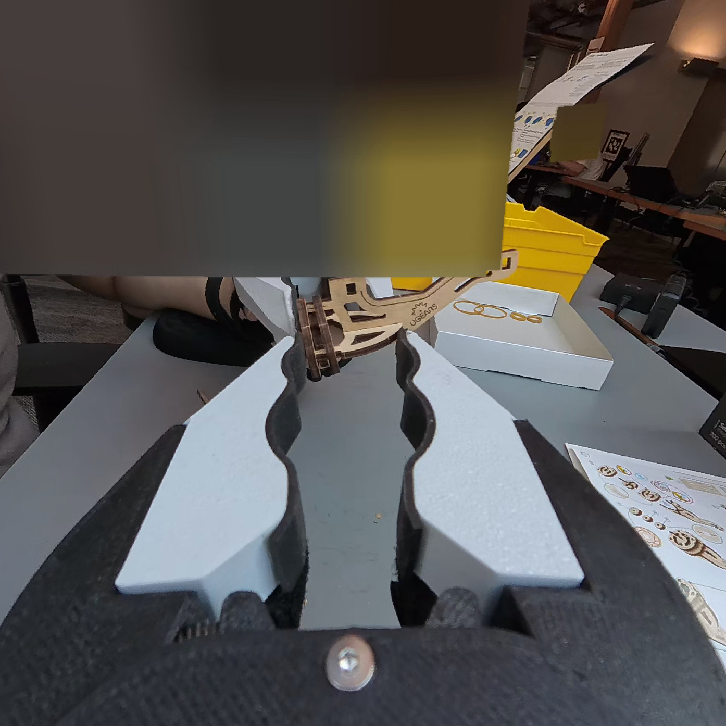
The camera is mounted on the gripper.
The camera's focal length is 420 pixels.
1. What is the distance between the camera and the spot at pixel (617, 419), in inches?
roughly 14.8 in
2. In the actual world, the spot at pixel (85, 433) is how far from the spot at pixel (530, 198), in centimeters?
roughly 454.7 cm
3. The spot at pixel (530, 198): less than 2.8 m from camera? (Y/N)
N
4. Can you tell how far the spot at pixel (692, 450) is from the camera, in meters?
roughly 0.348 m
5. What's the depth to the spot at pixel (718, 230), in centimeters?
roughly 175.8 cm
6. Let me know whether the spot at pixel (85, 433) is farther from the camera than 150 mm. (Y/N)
Y
